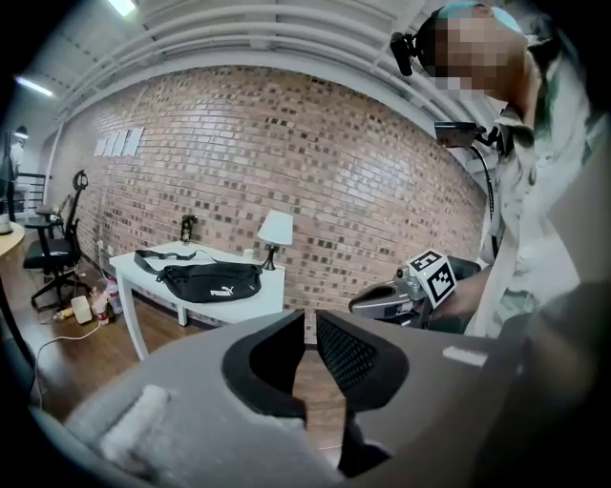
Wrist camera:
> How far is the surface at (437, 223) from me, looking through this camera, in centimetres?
It's 115.9 cm away.
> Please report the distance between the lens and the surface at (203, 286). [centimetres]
The camera is 42.7 cm from the surface at (203, 286).
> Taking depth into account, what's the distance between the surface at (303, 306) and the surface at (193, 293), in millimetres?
It's about 856 mm.
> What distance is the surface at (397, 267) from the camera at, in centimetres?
Depth: 115.2 cm.
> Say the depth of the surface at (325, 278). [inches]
Somewhere near 42.4 in.
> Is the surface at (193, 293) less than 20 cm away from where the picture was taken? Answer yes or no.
no
